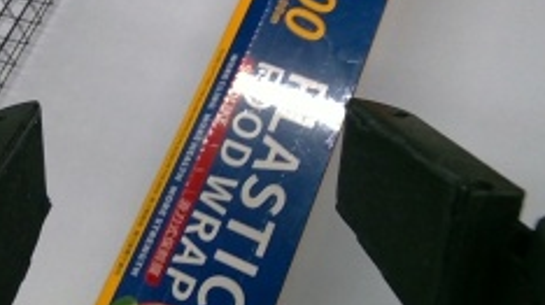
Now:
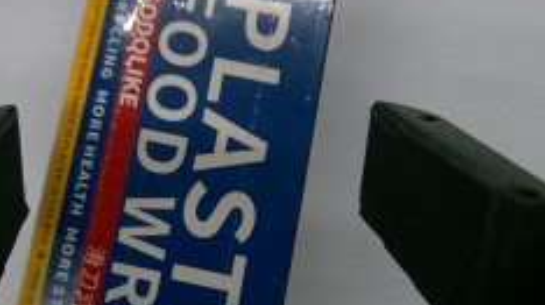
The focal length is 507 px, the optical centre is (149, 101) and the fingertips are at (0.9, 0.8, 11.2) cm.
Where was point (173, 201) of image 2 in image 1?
[236, 182]
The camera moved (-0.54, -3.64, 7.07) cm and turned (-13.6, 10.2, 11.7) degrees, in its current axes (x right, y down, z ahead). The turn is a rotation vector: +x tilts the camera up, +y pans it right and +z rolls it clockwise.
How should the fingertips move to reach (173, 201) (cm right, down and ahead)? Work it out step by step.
In image 1: (236, 182)
Lens distortion: small
With the camera's turn undone = (236, 182) rotated by (13.6, -10.2, -11.7) degrees = (147, 51)
Disparity in y = 51 - 201 = -150 px
Pixels from centre = 51 - 101 = -50 px
Depth = (focal length * move down - pixels from centre * move ahead) / disparity = (507 * (-3.64) - (-50) * 7.07) / (-150) = (-1845.48 - (-353.5)) / (-150) = -1491.98 / (-150) = 9.9 cm
Right of the camera = (x - centre x) * depth / focal length = (173 - 149) * 9.9 / 507 = 0.5 cm
Down from the camera = (y - centre y) * depth / focal length = (201 - 101) * 9.9 / 507 = 2.0 cm
Offset = (right, down, depth) - fingertips = (0.5, 2.0, 9.9) - (0.9, 0.8, 11.2) = (-0.4, 1.2, -1.3) cm
Is that point where the fingertips would close? yes
